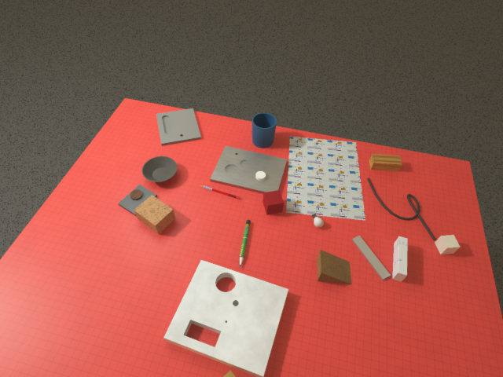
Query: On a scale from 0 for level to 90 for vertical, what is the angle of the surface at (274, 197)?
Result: ~0 degrees
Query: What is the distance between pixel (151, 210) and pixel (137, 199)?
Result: ~8.3 cm
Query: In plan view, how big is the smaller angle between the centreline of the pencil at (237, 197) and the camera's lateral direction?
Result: ~21 degrees
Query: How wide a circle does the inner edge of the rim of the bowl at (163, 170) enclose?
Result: ~9.2 cm
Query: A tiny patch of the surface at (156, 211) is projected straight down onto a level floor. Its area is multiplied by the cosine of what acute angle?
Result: ~0 degrees
